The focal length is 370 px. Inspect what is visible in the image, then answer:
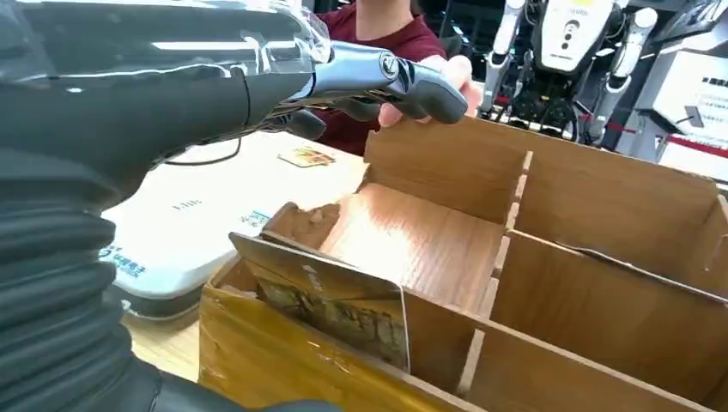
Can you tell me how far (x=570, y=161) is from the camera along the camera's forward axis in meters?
0.23

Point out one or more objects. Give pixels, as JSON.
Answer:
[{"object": "gold-patterned card", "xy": [330, 300]}]

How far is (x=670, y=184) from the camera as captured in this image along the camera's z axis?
0.22 meters

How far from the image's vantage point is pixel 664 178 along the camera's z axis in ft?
0.72

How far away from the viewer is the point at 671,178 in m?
0.22

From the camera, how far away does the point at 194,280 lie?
0.674 feet
